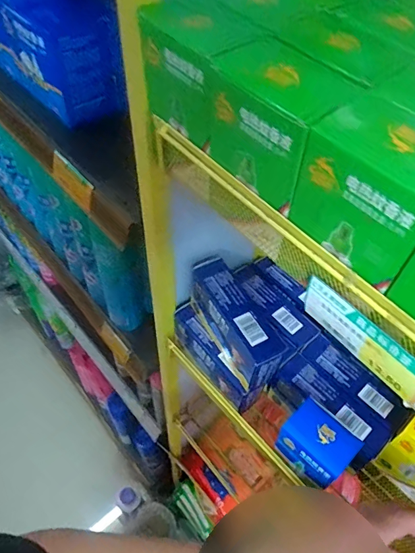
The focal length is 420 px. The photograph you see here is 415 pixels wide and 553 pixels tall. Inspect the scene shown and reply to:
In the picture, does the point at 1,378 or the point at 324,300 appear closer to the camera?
the point at 324,300

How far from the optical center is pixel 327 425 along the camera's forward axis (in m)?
0.405

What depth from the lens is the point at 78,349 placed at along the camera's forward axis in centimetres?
128.4

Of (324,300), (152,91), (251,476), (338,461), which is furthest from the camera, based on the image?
(251,476)

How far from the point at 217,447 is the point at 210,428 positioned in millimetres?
46

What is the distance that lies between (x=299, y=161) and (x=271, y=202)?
0.037 m

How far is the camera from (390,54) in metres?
0.225

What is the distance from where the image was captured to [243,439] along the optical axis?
93.8 centimetres

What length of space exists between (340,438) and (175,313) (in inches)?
9.43

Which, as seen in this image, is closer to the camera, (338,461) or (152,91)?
(152,91)

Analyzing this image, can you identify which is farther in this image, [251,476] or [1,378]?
[1,378]

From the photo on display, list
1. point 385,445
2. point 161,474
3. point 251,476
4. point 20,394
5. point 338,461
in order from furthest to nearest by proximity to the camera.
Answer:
point 20,394 > point 161,474 > point 251,476 > point 385,445 > point 338,461

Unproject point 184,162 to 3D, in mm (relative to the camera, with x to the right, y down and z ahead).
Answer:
(-16, -80, 298)

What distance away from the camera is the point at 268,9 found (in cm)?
24.6

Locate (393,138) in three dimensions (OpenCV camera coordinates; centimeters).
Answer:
(8.1, -6.0, 18.2)

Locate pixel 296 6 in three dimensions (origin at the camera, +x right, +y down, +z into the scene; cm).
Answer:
(5.2, -15.8, 24.9)

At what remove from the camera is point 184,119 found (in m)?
0.270

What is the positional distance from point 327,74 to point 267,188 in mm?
63

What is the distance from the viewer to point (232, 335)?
44.3cm

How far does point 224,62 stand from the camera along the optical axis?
21.8 centimetres

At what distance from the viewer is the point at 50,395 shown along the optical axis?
1.494m

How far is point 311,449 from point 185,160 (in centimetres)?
29.2

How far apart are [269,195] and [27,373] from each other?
1377 mm
